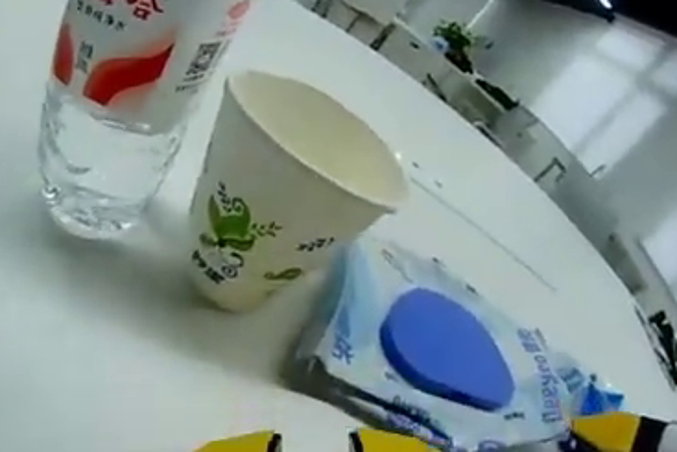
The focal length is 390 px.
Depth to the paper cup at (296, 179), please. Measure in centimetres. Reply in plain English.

The paper cup at (296, 179) sits 11.0 cm from the camera.

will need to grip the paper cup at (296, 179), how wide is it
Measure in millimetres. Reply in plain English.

Edge to edge, the paper cup at (296, 179) spans 61 mm.

